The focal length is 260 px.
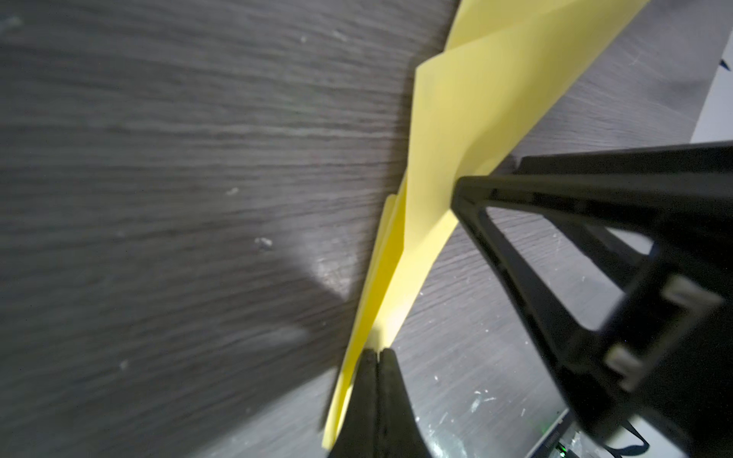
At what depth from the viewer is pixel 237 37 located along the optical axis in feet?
0.179

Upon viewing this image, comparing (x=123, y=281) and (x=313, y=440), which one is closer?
(x=123, y=281)

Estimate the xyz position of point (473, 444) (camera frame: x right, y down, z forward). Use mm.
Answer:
(77, 164, 199)

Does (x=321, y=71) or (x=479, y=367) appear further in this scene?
(x=479, y=367)

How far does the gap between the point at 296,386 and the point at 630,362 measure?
0.094 meters

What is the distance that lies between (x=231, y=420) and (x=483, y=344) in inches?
5.51

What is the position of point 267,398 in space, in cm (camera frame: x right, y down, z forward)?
(-3.5, 5.5, 8.4)

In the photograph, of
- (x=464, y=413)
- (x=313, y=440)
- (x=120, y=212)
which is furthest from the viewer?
(x=464, y=413)

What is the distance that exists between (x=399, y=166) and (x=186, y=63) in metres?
0.060

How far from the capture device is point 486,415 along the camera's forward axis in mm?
199

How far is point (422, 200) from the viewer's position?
0.095 meters

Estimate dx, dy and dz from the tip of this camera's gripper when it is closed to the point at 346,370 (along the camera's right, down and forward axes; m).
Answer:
(-0.010, 0.003, 0.003)

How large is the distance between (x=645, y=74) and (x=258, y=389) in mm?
301

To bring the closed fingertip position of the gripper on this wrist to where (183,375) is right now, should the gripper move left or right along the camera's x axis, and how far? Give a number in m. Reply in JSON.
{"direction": "left", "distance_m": 0.050}

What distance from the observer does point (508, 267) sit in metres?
0.086

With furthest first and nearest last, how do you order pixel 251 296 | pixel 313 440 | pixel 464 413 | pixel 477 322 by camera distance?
pixel 464 413 > pixel 477 322 > pixel 313 440 > pixel 251 296

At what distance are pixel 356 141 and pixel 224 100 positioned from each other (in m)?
0.034

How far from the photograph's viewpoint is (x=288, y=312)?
80 mm

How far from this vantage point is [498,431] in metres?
0.224

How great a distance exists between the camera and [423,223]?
3.92 inches

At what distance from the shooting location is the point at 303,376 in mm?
90

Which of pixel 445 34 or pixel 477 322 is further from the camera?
pixel 477 322

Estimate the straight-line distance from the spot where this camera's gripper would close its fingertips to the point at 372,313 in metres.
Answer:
0.018

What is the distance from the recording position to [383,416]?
0.065m

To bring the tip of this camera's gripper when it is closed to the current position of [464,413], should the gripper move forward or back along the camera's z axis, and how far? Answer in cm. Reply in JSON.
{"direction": "forward", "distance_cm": 8.1}

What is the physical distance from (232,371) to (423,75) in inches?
3.96

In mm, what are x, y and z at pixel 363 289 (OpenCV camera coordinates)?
(-4, 24, 94)
